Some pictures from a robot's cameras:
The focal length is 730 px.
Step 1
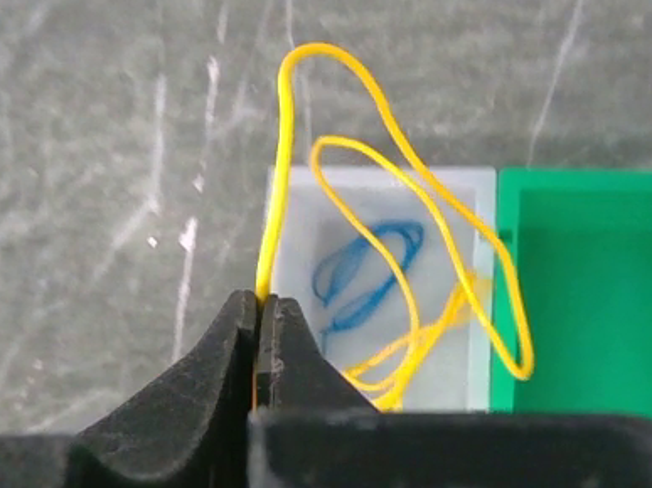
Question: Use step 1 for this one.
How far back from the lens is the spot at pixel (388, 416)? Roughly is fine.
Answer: 36 millimetres

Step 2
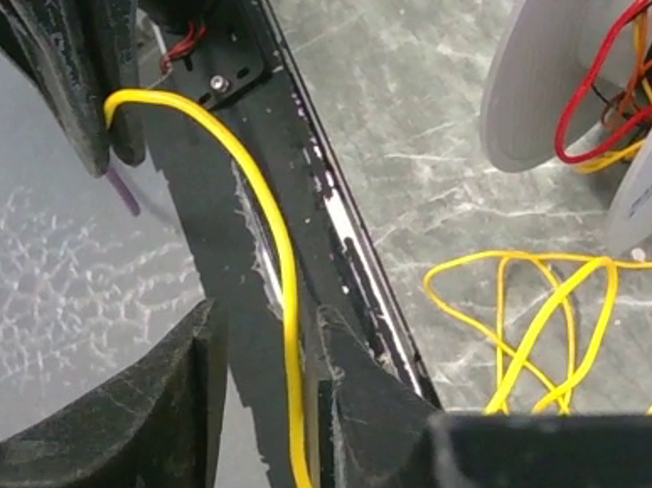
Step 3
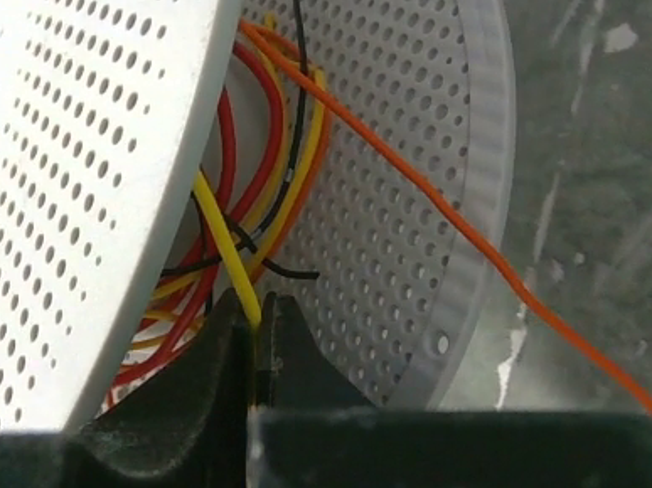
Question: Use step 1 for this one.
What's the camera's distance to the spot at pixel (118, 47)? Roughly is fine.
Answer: 534 millimetres

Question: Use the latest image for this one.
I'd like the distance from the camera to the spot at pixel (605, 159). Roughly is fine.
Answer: 176 millimetres

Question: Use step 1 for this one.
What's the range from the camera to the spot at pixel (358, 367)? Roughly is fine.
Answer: 442 millimetres

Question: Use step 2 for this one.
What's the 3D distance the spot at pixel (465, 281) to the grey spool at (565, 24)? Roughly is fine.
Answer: 190 millimetres

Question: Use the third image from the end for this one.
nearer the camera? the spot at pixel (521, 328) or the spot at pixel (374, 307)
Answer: the spot at pixel (521, 328)

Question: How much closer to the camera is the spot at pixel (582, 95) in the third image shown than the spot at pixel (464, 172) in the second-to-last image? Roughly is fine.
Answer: 265 millimetres

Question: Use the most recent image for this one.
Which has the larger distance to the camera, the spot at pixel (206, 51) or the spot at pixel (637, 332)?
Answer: the spot at pixel (637, 332)

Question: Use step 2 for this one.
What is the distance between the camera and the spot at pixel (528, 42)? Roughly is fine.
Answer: 272 millimetres

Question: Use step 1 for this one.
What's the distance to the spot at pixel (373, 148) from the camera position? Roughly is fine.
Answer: 462 millimetres

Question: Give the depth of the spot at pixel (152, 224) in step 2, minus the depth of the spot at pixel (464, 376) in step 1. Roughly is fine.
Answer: 111 millimetres

